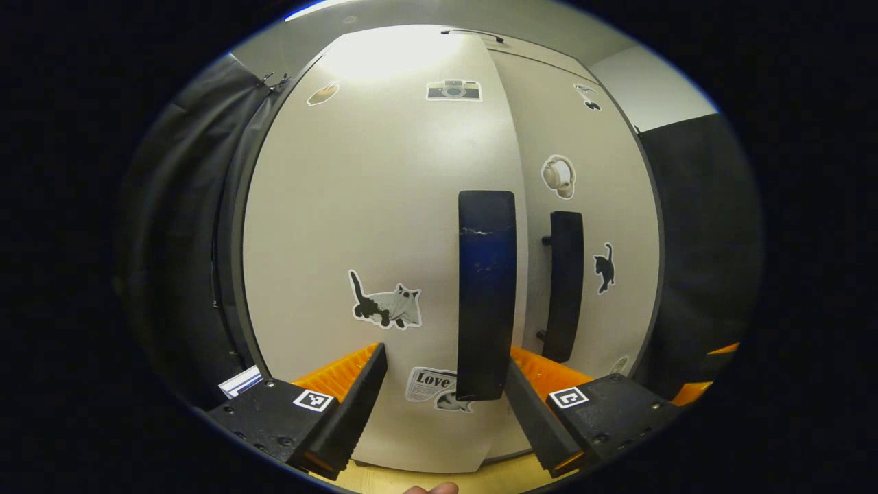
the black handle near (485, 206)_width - 3.1 centimeters
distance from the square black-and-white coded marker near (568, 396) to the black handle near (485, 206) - 11.5 centimeters
